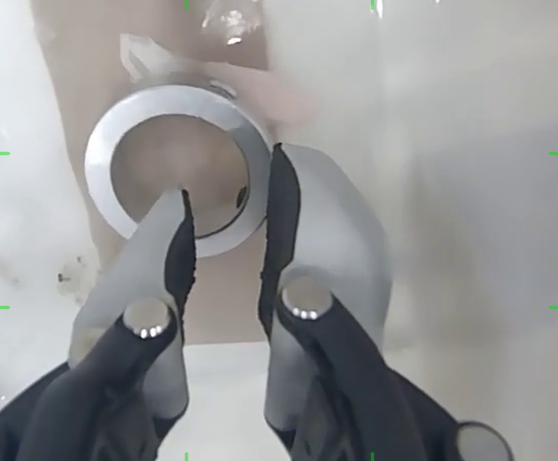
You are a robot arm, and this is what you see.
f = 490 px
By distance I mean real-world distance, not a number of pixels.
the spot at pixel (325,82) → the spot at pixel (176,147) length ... 4.4 cm.
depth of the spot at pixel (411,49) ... 12.2 cm.
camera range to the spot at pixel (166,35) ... 11.7 cm.
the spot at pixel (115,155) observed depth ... 12.8 cm.
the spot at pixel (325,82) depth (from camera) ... 12.6 cm.
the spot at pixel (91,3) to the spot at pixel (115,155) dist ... 3.9 cm.
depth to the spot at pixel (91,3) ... 11.2 cm.
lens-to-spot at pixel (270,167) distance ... 12.3 cm.
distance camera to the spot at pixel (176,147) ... 13.4 cm.
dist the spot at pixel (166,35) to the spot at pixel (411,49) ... 6.1 cm.
